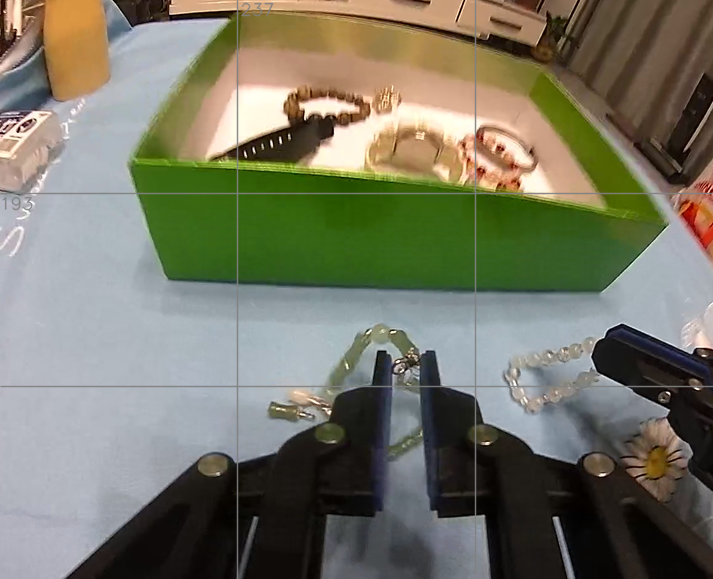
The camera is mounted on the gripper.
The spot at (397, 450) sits 149mm from the camera.
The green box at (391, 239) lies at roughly 159mm from the camera.
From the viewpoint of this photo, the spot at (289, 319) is 175mm away.
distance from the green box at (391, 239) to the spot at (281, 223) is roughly 47mm
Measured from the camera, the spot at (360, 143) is 260mm away.
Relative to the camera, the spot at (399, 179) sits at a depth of 131mm.
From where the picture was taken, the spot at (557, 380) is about 179mm away.
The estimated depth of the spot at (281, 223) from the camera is 146mm.
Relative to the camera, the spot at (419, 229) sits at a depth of 154mm.
